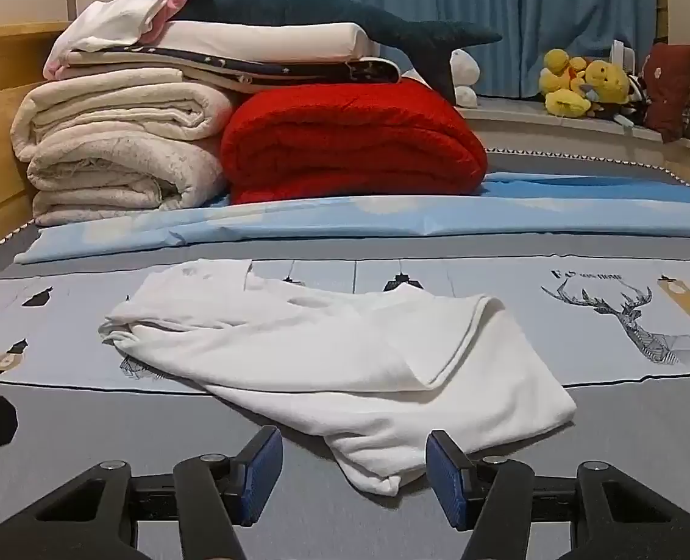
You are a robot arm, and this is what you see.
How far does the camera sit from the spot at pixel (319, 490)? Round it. about 34 cm
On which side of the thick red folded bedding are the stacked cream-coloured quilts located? On its left side
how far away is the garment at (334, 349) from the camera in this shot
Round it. about 44 cm
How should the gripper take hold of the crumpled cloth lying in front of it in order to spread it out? It should pinch the cloth gently near an edge or corner and lift it slowly so that it unfolds.
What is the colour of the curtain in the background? The curtain is blue.
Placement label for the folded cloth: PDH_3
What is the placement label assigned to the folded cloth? PDH_3
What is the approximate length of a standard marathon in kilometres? About 42.2 kilometres
